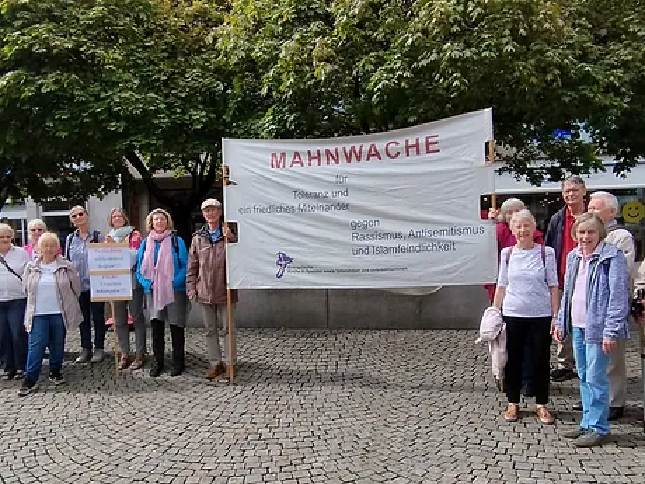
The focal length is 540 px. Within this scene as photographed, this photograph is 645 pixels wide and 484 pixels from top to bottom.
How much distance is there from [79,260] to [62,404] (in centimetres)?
183

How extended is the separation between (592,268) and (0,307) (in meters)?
5.52

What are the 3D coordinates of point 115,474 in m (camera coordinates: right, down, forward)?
(-1.37, 1.54, 3.55)

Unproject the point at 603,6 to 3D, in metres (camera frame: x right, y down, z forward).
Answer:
(4.59, -3.84, 8.71)

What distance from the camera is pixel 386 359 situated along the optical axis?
6041mm

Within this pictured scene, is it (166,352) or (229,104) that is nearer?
(166,352)

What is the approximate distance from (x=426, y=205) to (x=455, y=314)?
2896 millimetres

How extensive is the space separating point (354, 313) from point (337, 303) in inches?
11.1

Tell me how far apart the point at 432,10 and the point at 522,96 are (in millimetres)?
1652

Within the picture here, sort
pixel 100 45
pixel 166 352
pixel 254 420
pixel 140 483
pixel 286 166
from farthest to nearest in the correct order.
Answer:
pixel 100 45 → pixel 166 352 → pixel 286 166 → pixel 254 420 → pixel 140 483

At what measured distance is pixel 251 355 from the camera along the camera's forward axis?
6.42m

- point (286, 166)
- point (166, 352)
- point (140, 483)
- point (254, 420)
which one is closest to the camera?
point (140, 483)

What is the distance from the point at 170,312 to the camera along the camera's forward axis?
5599mm

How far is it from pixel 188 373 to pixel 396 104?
4008mm

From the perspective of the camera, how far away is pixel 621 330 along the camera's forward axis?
350 centimetres

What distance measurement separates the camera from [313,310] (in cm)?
782

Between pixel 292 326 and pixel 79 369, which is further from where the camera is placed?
pixel 292 326

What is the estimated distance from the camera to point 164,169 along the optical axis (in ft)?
32.2

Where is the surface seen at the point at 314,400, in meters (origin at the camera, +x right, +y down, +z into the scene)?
(-0.07, 1.42, 4.81)

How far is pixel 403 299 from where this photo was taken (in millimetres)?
7519

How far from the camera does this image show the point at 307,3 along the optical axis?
6.53 m

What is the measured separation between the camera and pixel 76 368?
6075 mm
